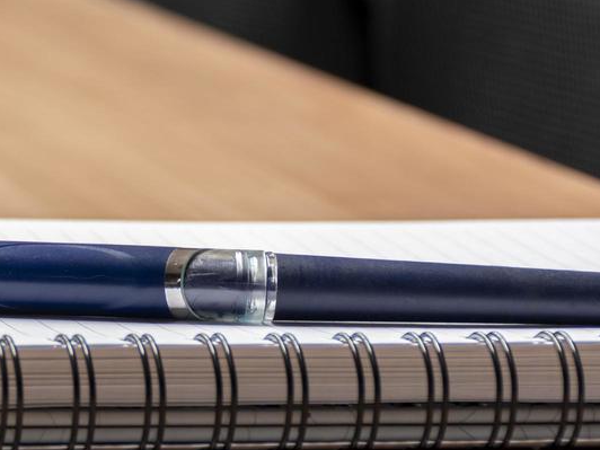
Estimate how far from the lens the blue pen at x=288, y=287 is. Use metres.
0.503m.
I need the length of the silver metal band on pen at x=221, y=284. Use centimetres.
2.0cm.
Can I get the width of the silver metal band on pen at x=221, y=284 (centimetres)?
1.2cm.
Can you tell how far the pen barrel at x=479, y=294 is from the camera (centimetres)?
50.9cm.
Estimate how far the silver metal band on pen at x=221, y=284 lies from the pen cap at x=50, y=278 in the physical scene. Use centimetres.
3.1cm.
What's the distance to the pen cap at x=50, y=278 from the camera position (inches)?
19.5in.
